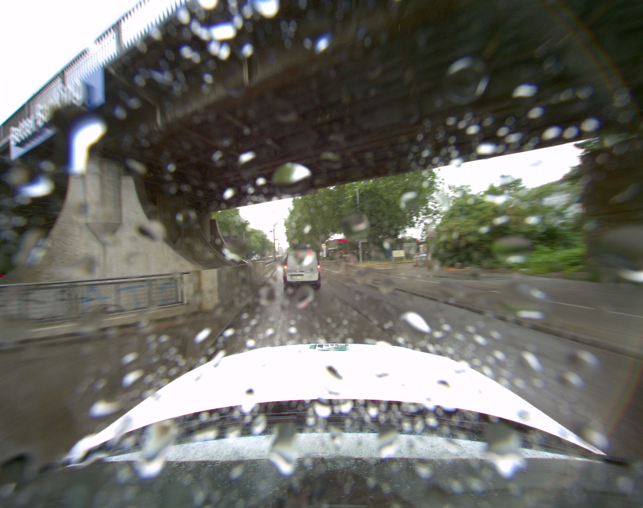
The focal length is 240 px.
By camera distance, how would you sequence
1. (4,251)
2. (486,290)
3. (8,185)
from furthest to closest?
(4,251)
(8,185)
(486,290)

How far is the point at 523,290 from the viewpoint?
26.1 feet

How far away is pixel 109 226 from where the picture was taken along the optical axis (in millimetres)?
7747

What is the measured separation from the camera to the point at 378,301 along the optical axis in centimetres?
789

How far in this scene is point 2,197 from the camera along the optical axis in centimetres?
1357

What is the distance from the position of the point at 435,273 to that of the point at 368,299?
353 inches

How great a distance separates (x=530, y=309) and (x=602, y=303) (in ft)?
5.87

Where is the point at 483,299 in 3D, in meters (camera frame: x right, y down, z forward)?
(4.66, 1.37, 7.11)

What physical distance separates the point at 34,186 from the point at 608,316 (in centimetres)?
2027

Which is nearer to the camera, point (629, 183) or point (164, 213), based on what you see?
point (629, 183)

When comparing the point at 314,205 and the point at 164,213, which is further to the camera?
the point at 314,205

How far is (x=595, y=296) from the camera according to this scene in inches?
258

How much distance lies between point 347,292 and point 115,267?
827 cm

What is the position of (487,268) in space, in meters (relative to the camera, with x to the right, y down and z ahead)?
(10.38, 1.00, 15.50)

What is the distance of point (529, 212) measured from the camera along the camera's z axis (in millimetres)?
17542

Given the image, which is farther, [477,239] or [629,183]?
[477,239]

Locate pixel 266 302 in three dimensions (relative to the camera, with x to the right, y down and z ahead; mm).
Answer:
(-2046, 1679, 8232)

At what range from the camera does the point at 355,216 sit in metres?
33.2

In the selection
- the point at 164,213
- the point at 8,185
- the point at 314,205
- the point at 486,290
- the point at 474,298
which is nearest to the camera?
the point at 474,298

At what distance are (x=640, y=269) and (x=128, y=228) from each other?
1657 cm

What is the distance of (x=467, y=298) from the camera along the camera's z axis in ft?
24.7

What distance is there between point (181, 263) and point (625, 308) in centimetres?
1191

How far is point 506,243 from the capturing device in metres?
15.8
